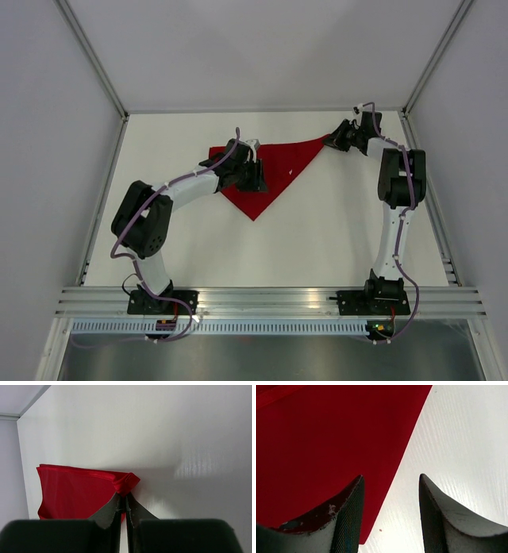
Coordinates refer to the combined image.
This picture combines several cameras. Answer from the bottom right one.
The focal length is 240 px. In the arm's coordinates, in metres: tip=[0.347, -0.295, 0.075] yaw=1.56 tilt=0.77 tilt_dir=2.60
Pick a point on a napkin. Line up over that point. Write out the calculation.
Napkin: at (304, 423)
Spot straight below the gripper: (357, 455)
Offset right in the image: about -0.041 m
Offset up in the image: about 0.030 m
Image right, in the arm's axes = (cos(yaw), sin(yaw)) = (cos(1.56), sin(1.56)) = (0.011, 1.000)
Image up, in the arm's axes = (-sin(yaw), cos(yaw)) = (-1.000, 0.011)
Move = offset right * image right + offset up * image up = -0.041 * (0.011, 1.000) + 0.030 * (-1.000, 0.011) = (-0.030, -0.041) m
New position = tip + move = (0.347, -0.295) + (-0.030, -0.041) = (0.317, -0.336) m
Distance to move = sqrt((-0.030)^2 + (-0.041)^2) = 0.051 m
Lined up before the move (within 0.02 m)? 0.051 >= 0.02, so no
